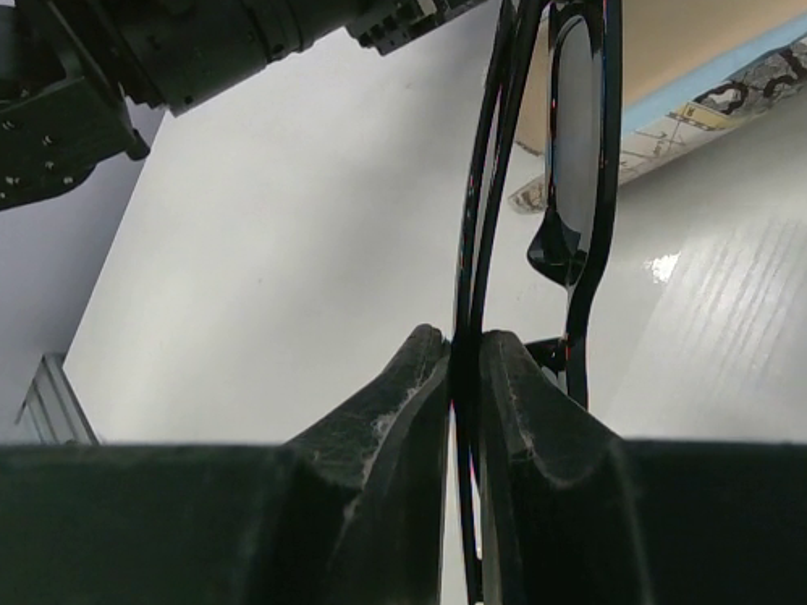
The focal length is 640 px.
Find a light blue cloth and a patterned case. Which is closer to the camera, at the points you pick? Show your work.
Light blue cloth: pixel (659, 104), depth ≈ 23.3 cm
Patterned case: pixel (780, 75), depth ≈ 20.6 cm
Depths: 20.6 < 23.3
Closer: patterned case
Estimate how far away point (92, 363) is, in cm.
62.3
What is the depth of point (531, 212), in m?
0.314
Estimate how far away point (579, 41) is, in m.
0.126
